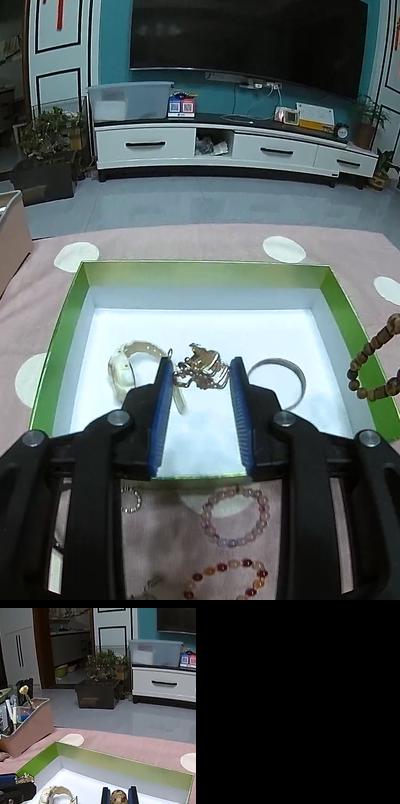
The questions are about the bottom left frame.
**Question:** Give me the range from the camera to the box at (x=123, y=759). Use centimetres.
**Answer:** 32 centimetres

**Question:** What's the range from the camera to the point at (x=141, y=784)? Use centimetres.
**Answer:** 31 centimetres

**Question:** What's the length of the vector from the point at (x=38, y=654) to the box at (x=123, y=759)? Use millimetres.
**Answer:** 2617 millimetres

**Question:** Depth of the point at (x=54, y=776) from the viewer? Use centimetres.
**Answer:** 39 centimetres

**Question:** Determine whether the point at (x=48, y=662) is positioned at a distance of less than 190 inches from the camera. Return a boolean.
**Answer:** true

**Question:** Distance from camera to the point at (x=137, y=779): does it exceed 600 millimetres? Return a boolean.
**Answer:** false

